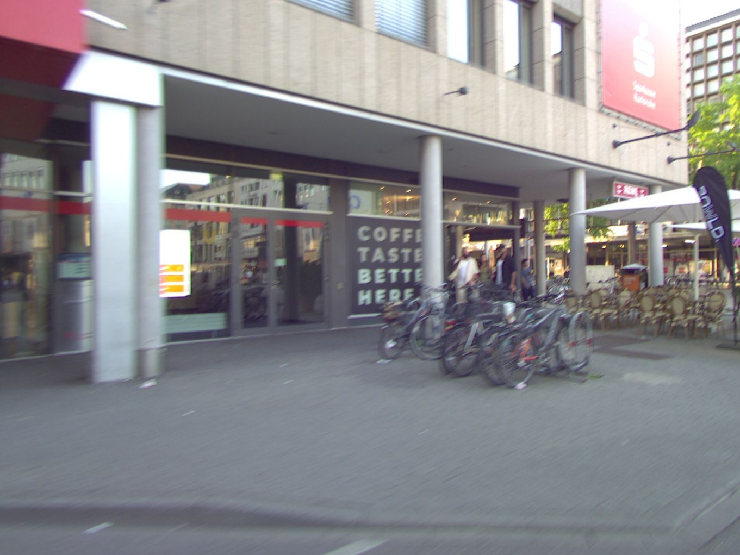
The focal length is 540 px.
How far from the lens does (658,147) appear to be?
596 inches

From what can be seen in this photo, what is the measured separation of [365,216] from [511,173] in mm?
4497

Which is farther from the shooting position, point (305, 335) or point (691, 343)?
point (305, 335)

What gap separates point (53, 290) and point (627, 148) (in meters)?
13.5

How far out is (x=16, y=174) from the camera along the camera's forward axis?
1177 cm

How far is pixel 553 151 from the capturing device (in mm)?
12186

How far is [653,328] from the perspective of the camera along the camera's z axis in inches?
442

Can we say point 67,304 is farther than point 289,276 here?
No

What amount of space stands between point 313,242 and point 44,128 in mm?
6049

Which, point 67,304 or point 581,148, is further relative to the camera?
point 581,148

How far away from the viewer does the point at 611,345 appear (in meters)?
9.03

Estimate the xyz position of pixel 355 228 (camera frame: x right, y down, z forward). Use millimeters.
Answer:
(-325, -1136, 12855)

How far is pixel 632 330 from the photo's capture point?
1096 cm

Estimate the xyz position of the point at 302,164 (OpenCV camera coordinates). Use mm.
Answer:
(-1476, -2419, 12063)

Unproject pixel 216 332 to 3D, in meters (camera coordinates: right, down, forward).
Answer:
(-3.28, 1.14, 11.94)

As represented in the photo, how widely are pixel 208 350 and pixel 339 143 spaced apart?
4.78m

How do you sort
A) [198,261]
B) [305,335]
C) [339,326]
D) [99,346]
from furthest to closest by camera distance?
[198,261]
[339,326]
[305,335]
[99,346]

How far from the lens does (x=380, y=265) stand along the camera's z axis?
1329cm

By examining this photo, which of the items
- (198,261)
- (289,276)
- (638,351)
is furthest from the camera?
(198,261)

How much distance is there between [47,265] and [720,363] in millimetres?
10562

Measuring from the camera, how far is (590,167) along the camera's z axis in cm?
1348

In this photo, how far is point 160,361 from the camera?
828cm

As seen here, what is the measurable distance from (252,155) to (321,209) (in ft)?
6.17
